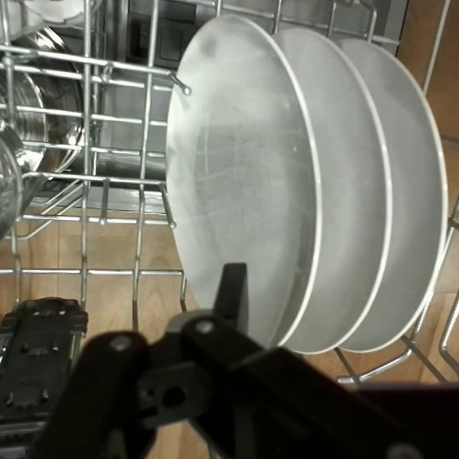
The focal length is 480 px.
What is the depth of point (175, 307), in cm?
110.0
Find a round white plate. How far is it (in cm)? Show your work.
Position in the image: (409, 127)
Edges: (393, 56), (394, 340)
Size in the image = √((394 − 393)² + (340 − 56)²) = 284 px
Physical size ≈ 15.1 cm
Depth = focal length × physical size ÷ size in the image = 480 × 15.1 ÷ 284 = 25.5 cm
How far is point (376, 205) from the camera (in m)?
0.222
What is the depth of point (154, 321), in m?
1.100
